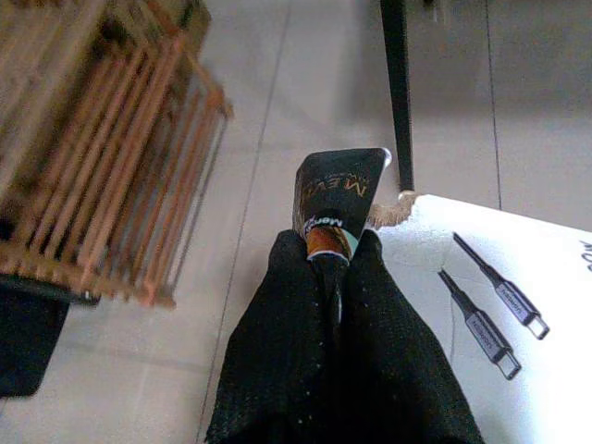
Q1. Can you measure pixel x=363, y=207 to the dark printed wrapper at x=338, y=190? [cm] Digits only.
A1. 0.9

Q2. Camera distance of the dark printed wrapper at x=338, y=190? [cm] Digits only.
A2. 9.8

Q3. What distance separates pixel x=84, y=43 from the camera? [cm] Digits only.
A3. 60.9

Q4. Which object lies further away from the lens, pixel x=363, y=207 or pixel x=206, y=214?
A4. pixel x=206, y=214

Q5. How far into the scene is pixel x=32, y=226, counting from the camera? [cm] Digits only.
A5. 73.6

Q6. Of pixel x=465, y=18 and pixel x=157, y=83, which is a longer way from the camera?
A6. pixel x=465, y=18

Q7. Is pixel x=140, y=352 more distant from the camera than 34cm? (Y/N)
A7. Y

